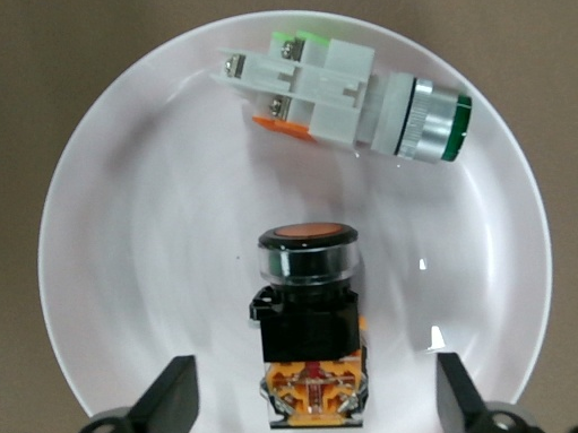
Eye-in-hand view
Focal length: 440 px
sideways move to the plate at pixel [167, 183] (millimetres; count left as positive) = +58
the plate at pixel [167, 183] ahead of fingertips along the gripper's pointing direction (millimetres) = 14
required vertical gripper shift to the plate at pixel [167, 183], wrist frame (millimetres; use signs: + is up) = +67
